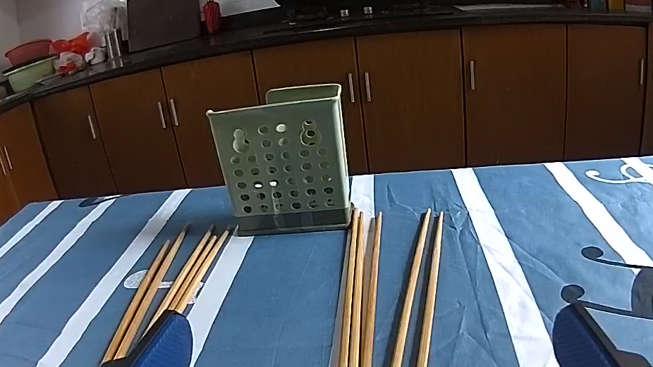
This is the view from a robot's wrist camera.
What's the pale green perforated utensil holder at column 282, row 153's width? In inches, please. Digits only.
=> 5.1
What is the depth value of the wooden chopstick at column 419, row 249? In inches, please. Digits only.
=> 16.0
Could you tell me how far apart the pale green perforated utensil holder at column 282, row 153 and the wooden chopstick at column 419, row 249 really are? In inches, please. Digits only.
=> 6.5
